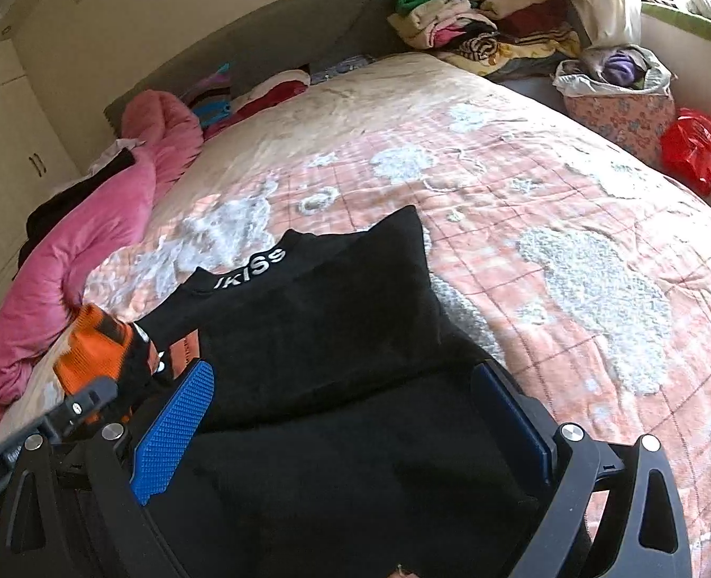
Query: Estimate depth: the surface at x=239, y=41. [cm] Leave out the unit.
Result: 141.8
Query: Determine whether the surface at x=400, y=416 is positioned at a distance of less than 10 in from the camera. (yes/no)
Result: yes
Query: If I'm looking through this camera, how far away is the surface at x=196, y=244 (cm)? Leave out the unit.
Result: 49.5
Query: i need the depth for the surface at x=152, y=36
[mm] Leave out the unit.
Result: 1387
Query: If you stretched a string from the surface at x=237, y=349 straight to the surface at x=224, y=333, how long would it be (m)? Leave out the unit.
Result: 0.031
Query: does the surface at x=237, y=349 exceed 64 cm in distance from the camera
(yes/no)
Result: no
